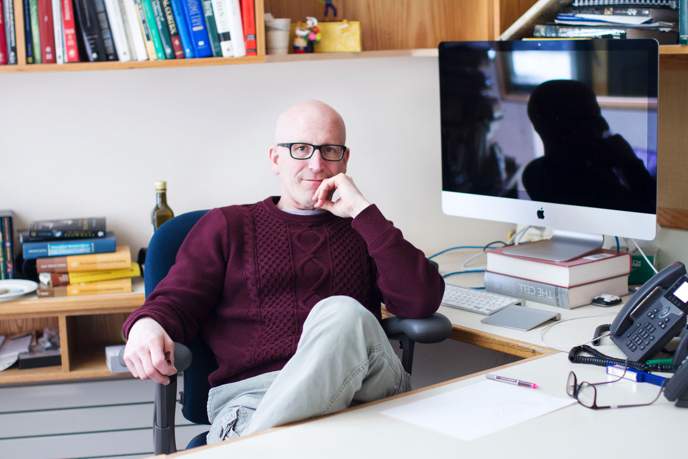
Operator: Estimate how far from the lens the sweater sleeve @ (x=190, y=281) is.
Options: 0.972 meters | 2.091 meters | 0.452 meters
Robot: 2.091 meters
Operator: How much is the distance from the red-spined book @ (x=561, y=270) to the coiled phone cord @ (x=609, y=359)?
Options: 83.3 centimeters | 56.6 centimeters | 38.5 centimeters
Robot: 38.5 centimeters
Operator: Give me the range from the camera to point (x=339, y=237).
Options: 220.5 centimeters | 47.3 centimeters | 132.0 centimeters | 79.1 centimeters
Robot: 220.5 centimeters
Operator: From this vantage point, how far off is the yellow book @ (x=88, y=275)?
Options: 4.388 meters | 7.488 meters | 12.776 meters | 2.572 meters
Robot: 2.572 meters
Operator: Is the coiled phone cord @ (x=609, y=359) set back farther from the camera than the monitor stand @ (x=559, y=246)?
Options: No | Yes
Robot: No
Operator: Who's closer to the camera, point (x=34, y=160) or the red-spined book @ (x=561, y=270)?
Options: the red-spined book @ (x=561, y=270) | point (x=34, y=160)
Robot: the red-spined book @ (x=561, y=270)
